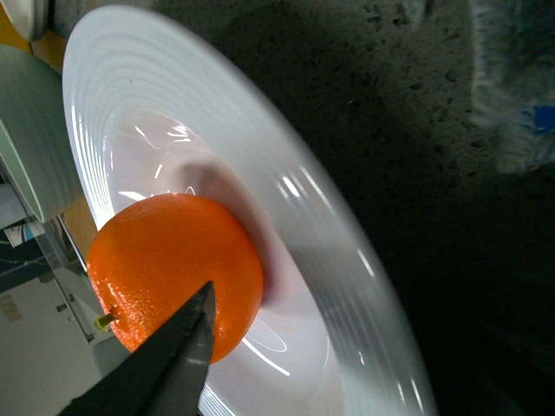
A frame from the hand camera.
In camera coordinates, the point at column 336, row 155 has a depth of 0.10 m.
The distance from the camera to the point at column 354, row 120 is 0.09 m.
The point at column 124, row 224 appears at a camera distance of 0.13 m.
